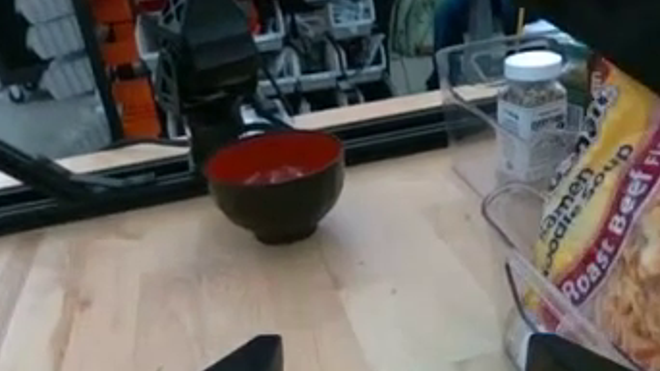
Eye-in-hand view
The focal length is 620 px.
If I drew a straight line from the spice jar at (539, 140) to the bowl at (303, 153), how long would it be? Give it in meters. No need to be exact. 0.19
Estimate the bowl's real width, not how big it looks in the image. Give it in meters. No need to be exact. 0.10
How far does the camera sit from the spice jar? Give it in meters. No need to be exact. 0.49
